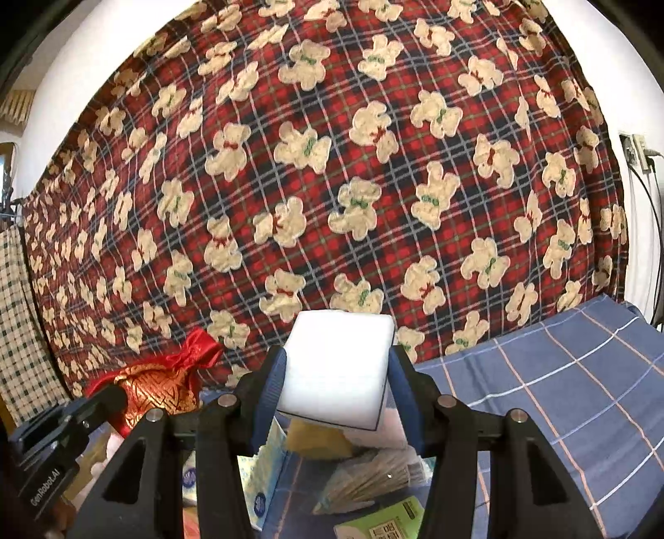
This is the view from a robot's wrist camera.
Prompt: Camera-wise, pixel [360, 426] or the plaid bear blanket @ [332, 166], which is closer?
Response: pixel [360, 426]

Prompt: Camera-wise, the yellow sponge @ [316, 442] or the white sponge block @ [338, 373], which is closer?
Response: the white sponge block

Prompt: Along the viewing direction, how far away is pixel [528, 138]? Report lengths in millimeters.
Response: 232 mm

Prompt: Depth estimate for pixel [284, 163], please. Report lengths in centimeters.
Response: 28.8 cm

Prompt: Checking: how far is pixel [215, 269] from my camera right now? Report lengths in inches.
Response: 13.1 in

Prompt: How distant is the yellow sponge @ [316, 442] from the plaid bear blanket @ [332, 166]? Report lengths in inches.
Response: 11.9 in

